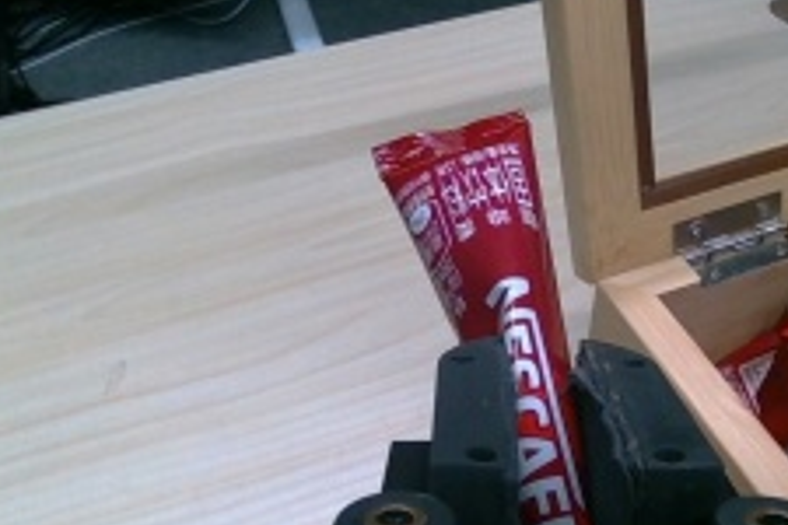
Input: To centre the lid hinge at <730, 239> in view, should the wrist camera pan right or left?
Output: right
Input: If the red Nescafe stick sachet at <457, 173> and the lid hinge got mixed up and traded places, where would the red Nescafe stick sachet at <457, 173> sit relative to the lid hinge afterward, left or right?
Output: right
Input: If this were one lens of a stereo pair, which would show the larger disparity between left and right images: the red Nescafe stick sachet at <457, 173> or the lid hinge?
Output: the red Nescafe stick sachet
